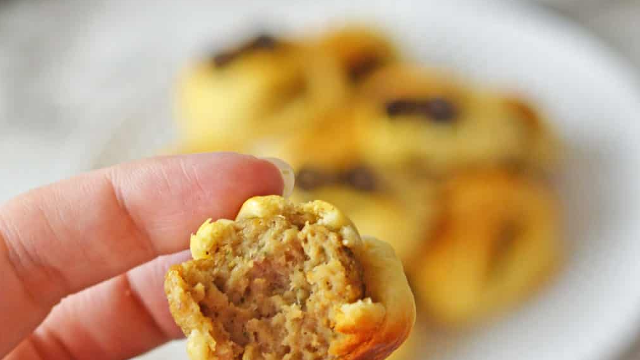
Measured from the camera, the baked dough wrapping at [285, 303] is 29.6 centimetres away.
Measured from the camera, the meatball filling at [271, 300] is 29.8 centimetres away.
